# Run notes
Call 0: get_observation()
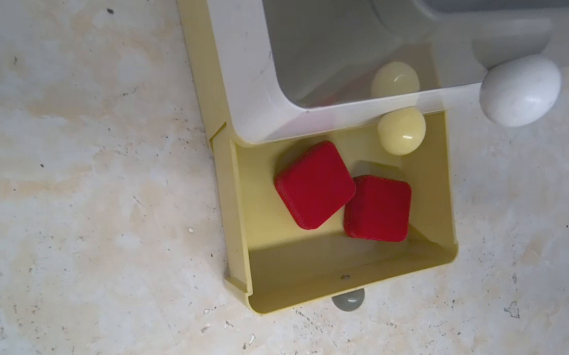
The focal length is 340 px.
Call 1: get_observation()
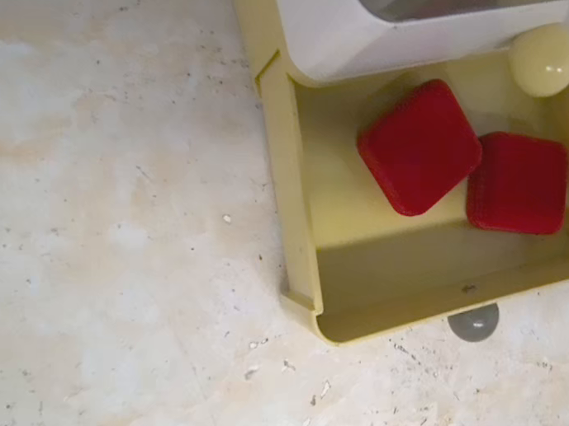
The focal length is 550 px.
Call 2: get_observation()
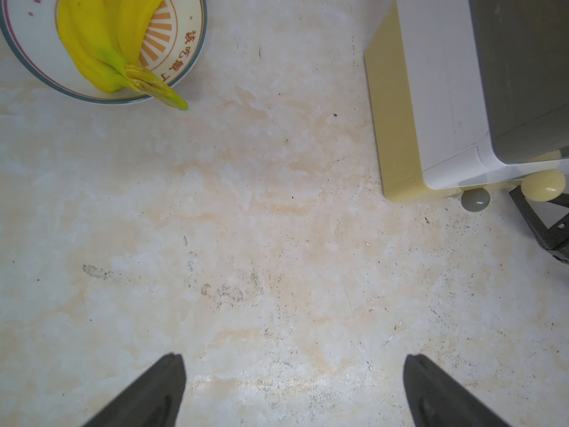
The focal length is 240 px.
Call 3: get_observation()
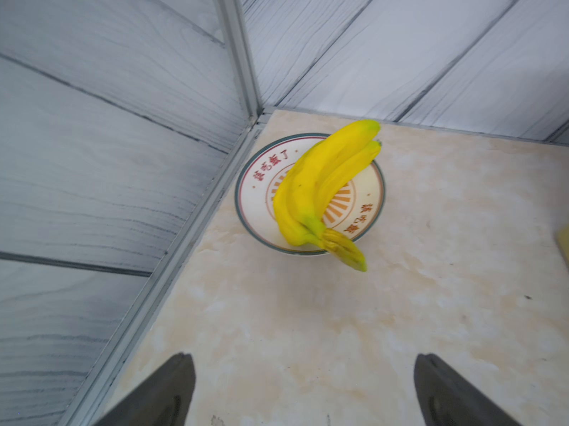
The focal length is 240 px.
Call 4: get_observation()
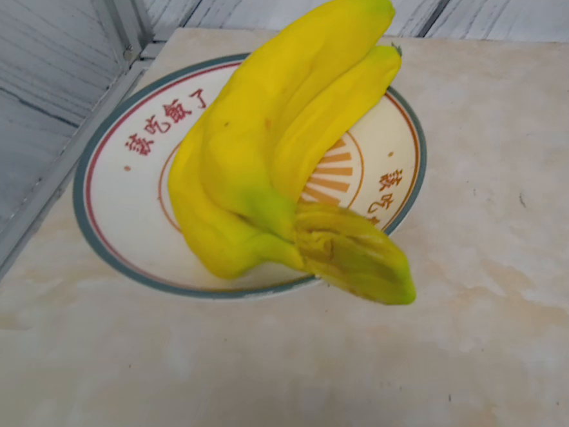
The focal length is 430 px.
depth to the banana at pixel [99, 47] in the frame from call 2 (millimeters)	222
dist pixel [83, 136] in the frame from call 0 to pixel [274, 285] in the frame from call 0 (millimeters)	185
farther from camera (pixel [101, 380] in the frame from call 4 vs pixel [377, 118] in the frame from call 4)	pixel [377, 118] in the frame from call 4
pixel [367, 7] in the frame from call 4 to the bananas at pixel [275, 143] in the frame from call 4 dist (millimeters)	93
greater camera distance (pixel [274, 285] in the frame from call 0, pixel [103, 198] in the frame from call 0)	pixel [274, 285] in the frame from call 0
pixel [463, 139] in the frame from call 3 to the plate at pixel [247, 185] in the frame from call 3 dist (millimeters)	340
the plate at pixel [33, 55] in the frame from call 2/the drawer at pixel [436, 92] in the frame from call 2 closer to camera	drawer
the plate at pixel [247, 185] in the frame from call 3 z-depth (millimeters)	341
